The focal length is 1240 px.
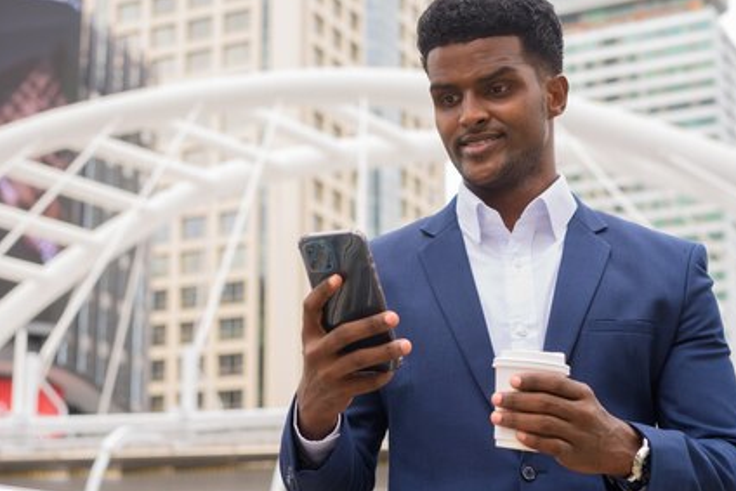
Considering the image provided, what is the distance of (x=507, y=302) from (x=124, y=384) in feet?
225

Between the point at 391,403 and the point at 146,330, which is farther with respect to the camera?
the point at 146,330

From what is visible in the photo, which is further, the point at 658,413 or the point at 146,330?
the point at 146,330

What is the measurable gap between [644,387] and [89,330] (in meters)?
67.2

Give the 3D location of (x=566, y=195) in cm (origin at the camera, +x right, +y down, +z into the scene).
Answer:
(33, -8, 206)

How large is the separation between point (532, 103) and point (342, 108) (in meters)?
18.7

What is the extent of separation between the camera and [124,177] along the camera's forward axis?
6723cm

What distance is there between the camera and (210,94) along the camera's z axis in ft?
65.9

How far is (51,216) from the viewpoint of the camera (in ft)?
189

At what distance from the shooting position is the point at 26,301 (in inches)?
877

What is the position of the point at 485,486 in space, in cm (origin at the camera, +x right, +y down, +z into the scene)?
(17, 35, 183)

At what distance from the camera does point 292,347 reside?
240 ft

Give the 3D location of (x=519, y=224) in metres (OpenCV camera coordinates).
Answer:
(0.25, -0.03, 2.03)

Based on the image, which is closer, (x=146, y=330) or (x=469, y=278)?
(x=469, y=278)

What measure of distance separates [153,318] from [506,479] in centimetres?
7800

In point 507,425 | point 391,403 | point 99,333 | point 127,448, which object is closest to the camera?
point 507,425

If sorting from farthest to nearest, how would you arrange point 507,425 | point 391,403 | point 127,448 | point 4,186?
point 4,186 > point 127,448 > point 391,403 > point 507,425

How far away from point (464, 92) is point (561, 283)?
0.34m

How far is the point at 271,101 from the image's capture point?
66.9 feet

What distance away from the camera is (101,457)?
16.6 m

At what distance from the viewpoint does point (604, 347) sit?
1.87 metres

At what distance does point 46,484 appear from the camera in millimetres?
18435

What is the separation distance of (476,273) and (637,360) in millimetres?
299
